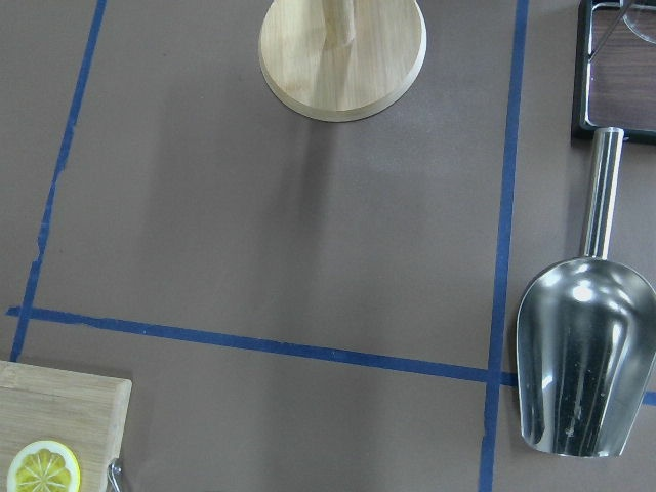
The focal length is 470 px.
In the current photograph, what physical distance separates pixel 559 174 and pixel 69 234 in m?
0.429

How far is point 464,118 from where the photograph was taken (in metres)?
0.411

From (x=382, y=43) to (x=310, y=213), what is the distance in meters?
0.165

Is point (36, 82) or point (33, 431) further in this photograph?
point (36, 82)

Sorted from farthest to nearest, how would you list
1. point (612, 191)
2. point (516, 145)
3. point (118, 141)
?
point (118, 141) > point (516, 145) > point (612, 191)

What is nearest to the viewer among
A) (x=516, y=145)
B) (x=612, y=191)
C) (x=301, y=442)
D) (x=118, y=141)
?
(x=612, y=191)

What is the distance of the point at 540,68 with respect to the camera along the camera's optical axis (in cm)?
41.2

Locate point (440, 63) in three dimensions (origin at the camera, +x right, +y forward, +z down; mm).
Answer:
(99, 422, -162)

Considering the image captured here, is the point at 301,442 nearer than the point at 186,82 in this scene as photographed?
Yes

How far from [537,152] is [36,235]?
448 millimetres

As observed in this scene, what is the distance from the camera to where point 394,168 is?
0.408 metres

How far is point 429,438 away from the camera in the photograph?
366mm

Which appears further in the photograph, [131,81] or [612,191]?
[131,81]

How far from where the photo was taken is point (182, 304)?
40.5 cm

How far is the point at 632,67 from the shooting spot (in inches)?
15.67

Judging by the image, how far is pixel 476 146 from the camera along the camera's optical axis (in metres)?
0.405

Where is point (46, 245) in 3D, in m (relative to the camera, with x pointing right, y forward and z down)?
(-0.255, 0.427, 0.001)

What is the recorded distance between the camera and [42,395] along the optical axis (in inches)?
15.24

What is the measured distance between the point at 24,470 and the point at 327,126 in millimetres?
373

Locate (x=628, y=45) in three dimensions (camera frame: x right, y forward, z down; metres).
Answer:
(0.255, 0.402, -0.170)

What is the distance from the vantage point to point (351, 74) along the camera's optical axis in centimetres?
41.8

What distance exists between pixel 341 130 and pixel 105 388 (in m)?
0.293

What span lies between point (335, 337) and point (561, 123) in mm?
262
